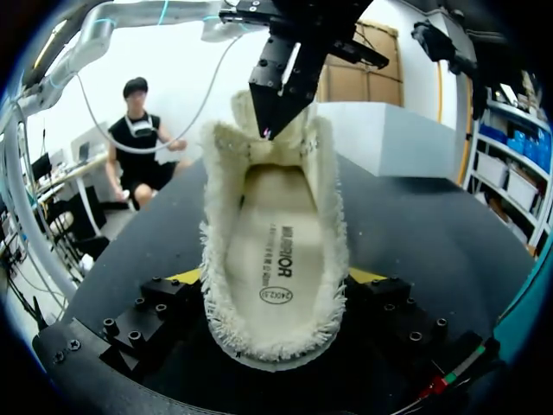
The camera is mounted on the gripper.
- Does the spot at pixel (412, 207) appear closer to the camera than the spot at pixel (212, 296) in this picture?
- No.
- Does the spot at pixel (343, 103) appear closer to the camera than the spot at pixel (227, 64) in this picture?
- Yes.
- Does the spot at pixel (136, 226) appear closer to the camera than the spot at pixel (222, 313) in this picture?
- No.
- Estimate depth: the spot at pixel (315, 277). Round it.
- 10 centimetres.
